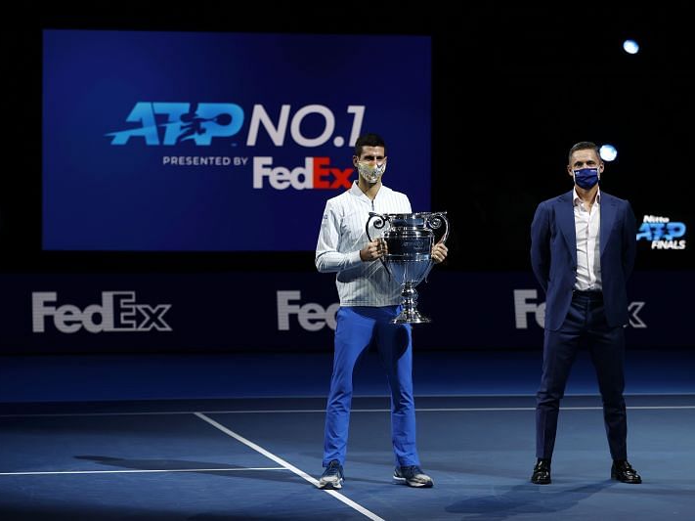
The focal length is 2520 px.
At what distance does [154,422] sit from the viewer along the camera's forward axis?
2156 centimetres

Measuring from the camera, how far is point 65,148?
1350 inches

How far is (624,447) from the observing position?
16.2 metres

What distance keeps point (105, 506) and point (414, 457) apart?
223 centimetres

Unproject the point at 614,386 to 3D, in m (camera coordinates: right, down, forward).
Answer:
(1.71, 0.81, 16.20)

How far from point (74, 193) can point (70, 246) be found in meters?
0.73

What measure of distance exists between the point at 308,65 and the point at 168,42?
1.97m

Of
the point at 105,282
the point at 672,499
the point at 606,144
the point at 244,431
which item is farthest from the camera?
the point at 606,144

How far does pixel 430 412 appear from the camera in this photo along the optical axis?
75.0 ft

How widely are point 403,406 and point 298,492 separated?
0.91 m

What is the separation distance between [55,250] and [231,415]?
12.3 metres

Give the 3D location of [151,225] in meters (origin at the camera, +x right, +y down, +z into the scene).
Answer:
(-2.70, -0.48, 34.68)

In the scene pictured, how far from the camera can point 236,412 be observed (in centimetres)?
2303

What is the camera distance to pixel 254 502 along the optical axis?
14.9m

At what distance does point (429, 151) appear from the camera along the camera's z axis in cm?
3517

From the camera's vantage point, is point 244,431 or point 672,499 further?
point 244,431

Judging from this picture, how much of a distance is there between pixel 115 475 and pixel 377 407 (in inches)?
279

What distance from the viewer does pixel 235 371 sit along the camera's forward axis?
1164 inches

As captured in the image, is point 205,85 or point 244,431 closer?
point 244,431

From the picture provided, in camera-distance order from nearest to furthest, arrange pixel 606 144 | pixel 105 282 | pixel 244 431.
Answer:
pixel 244 431
pixel 105 282
pixel 606 144

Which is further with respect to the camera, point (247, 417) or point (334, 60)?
point (334, 60)

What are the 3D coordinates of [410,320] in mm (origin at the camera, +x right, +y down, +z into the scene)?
(383, 365, 15428)

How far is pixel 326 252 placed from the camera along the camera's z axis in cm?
1586
